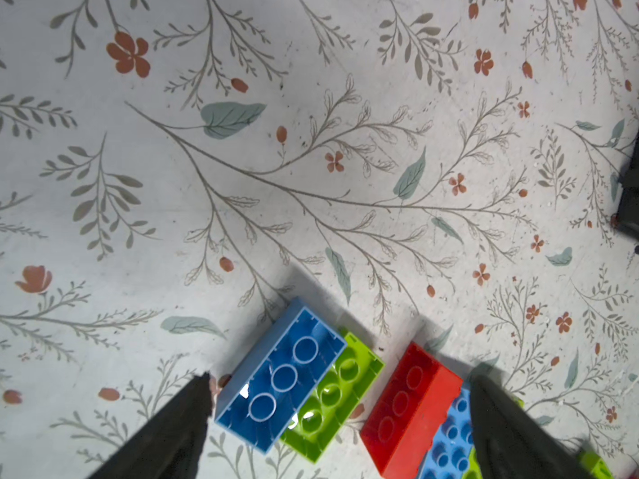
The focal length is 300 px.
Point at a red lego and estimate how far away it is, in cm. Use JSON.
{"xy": [408, 414], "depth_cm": 16.7}
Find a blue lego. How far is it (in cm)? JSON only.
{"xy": [282, 369], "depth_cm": 15.4}
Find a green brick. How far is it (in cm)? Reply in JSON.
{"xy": [330, 405], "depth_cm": 16.8}
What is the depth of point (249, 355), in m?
0.17
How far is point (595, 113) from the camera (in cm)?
23.9
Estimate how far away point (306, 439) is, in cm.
16.9
